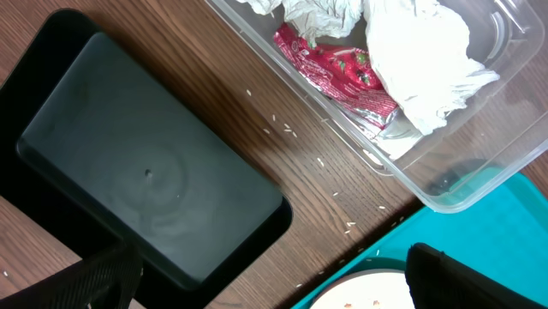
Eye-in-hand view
Question: How should the jaws travel relative to themselves to get to the red wrapper? A rough figure will do.
Answer: 2in to the right / 1in up / 7in forward

Question: Lateral shift needed to align the end effector with the black tray seen at 88,230? A rough figure will do.
Answer: 8in to the left

Question: Along the gripper's pointing direction, would the teal tray seen at 491,236 lie beyond a 3in advance?
Answer: Yes

Question: Along the approach axis, how far is the black tray seen at 88,230 ahead of the jaws? A rough figure will do.
Answer: 6in

Question: right of the claw: the teal tray seen at 491,236?
Answer: Yes

